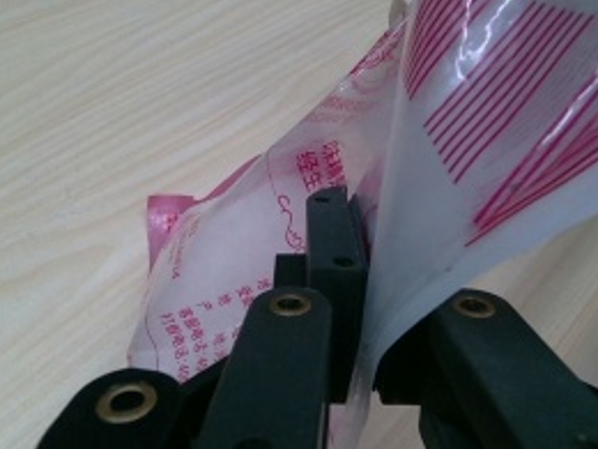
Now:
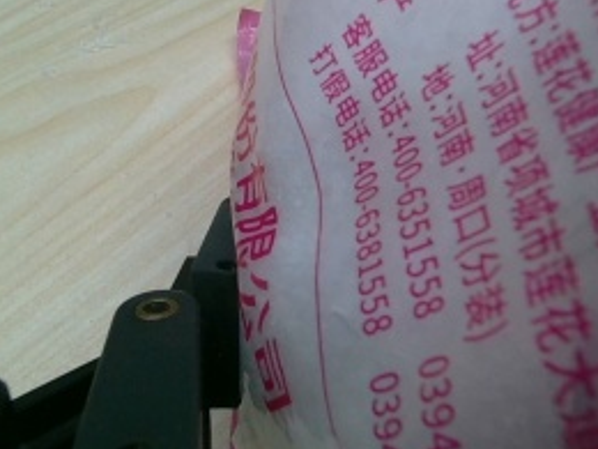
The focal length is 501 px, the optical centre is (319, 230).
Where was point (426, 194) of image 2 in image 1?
hidden
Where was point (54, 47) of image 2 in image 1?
[36, 212]
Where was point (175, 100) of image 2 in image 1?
[125, 255]
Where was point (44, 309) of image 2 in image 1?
[28, 412]
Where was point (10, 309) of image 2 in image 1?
[4, 413]
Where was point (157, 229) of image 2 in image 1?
[109, 352]
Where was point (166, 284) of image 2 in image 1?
hidden
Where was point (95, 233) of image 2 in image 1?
[65, 356]
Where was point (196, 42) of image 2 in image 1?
[142, 210]
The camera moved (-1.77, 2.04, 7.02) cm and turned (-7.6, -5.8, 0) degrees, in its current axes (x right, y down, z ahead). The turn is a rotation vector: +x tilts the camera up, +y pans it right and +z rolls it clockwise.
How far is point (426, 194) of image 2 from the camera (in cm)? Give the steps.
Match in image 1: hidden, so can't triangulate
Depth by eye ≈ 6.0 cm
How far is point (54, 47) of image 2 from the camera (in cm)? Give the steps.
Match in image 1: (36, 212)
Lens distortion: small
Corrected for the turn = (36, 212) rotated by (7.6, 5.8, 0) degrees = (96, 147)
Parallax in y = 147 − 47 = 100 px
Pixels from centre = 147 − 230 = -83 px
Depth = (focal length × move down − pixels from centre × move ahead) / parallax = (501 × 2.04 − (-83) × 7.02) / 100 = (1022.04 − (-582.66)) / 100 = 1604.7 / 100 = 16.0 cm
